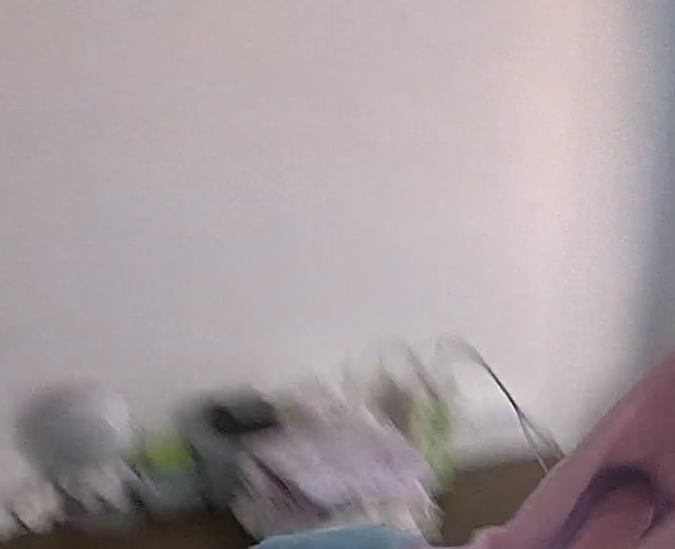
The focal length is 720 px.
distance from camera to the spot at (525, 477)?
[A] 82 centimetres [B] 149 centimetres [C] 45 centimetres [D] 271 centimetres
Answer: [A]
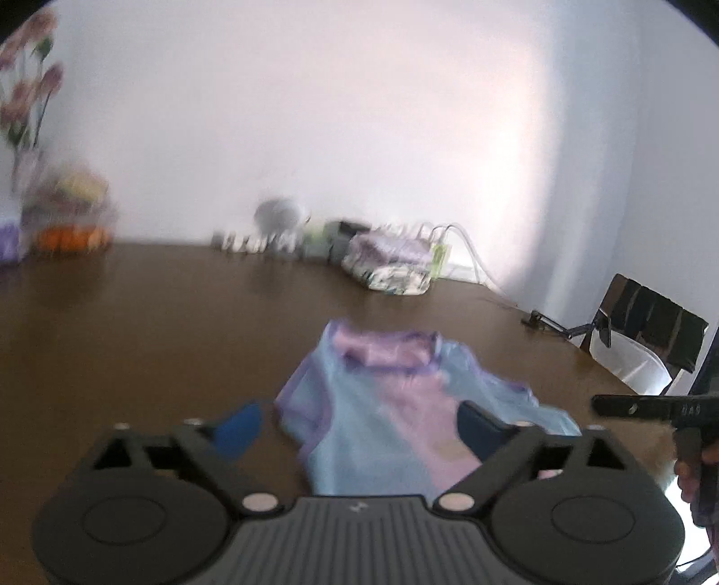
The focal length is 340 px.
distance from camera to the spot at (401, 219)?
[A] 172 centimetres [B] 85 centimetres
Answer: [B]
